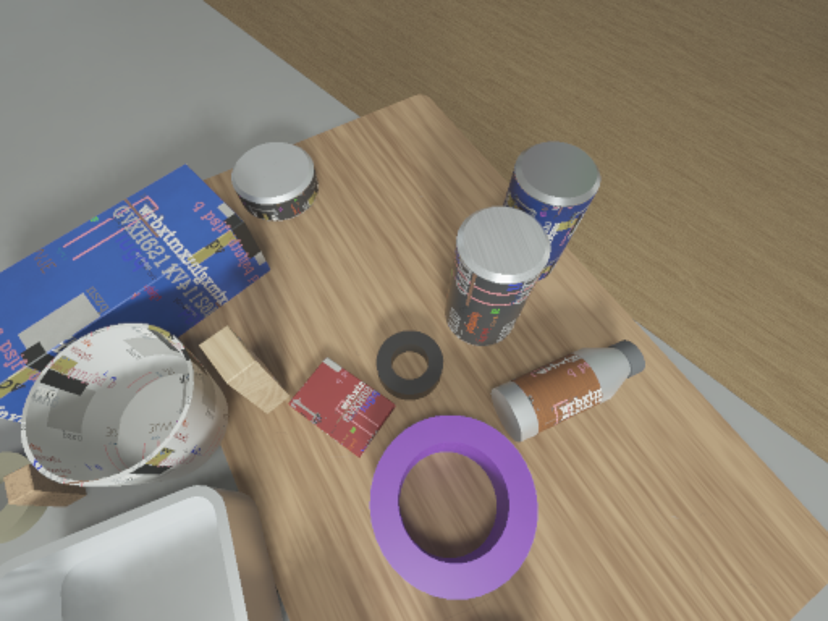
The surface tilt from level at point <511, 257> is 0°.
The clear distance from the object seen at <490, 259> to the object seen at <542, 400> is 39mm.
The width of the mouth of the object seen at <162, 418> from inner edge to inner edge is 102mm.
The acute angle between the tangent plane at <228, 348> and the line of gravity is 90°.
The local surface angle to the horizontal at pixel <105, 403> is 82°.
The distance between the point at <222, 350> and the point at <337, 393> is 105mm.
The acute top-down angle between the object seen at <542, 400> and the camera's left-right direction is 24°.
